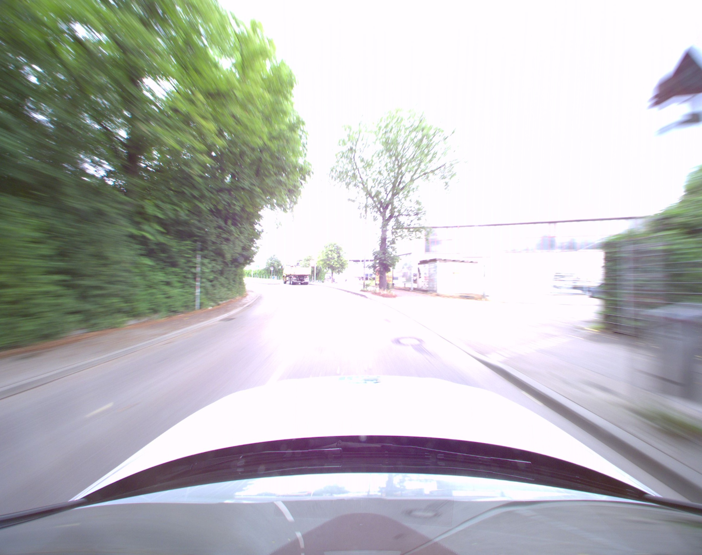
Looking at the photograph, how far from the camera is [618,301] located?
21.6 feet

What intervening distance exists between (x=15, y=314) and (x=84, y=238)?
208cm

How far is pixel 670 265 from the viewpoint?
547 centimetres

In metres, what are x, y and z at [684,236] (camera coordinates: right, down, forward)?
(7.93, -0.95, 6.34)

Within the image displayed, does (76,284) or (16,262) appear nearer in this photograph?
(16,262)

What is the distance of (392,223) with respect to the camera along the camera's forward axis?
18968mm

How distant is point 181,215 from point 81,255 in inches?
129

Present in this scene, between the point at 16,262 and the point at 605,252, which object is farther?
the point at 605,252

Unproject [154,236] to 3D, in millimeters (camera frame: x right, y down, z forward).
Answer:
(-7784, -1519, 10140)

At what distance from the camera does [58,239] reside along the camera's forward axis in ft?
20.9

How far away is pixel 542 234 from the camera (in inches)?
1422

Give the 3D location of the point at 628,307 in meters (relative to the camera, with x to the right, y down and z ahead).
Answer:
(6.52, 0.75, 6.29)

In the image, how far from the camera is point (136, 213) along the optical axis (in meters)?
8.97

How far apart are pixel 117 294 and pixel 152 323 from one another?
4.29 feet

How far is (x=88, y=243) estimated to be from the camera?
7049 millimetres

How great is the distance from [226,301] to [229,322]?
6.26m

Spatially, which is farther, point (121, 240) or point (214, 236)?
point (214, 236)

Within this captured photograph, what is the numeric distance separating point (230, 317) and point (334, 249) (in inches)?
1840

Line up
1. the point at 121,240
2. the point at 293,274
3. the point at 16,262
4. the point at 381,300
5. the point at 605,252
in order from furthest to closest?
the point at 293,274 > the point at 381,300 > the point at 121,240 > the point at 605,252 > the point at 16,262

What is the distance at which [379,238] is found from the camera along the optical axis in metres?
19.4

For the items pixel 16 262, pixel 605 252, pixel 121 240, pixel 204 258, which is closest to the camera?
pixel 16 262

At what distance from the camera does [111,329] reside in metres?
7.33

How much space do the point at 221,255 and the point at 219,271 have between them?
1.05 meters
